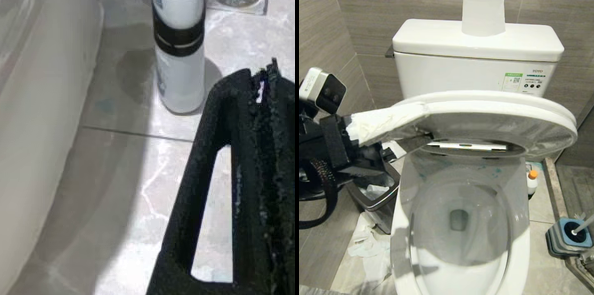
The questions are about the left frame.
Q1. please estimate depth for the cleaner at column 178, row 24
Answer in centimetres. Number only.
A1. 74.2

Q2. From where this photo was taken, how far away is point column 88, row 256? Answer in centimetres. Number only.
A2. 80.0

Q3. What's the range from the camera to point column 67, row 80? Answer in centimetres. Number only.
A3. 84.7

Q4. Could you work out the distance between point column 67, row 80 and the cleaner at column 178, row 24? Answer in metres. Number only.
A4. 0.183

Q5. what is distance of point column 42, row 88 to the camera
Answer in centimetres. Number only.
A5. 77.3

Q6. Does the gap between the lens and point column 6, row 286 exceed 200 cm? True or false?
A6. false

